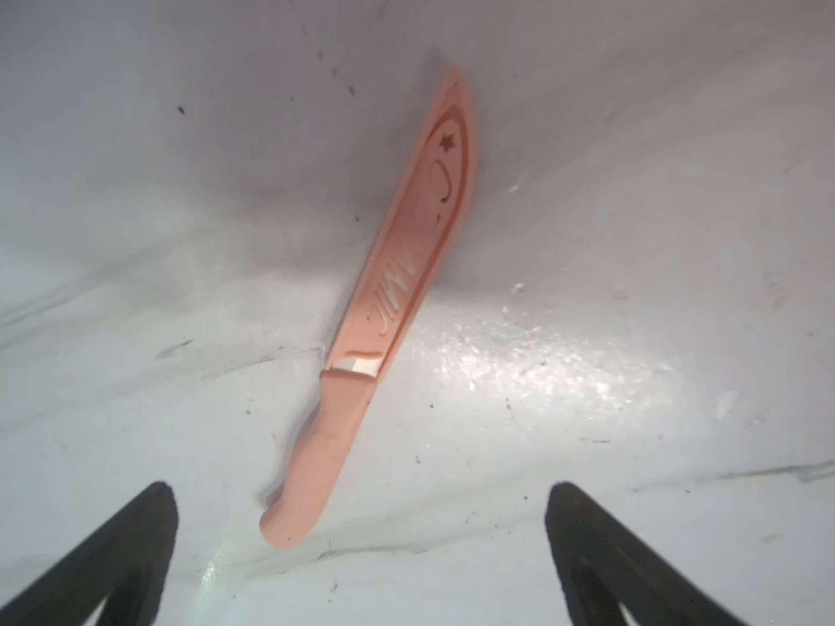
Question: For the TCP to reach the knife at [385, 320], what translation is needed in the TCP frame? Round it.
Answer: My fingers reach the knife at [385, 320] once I move 1 centimetre to the right, 3 centimetres up and 4 centimetres forward.

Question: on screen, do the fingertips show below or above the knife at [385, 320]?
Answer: The fingertips appear below the knife at [385, 320] in the photo.

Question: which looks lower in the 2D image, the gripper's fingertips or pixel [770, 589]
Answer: In the 2D image, pixel [770, 589] appears lower than the gripper's fingertips.

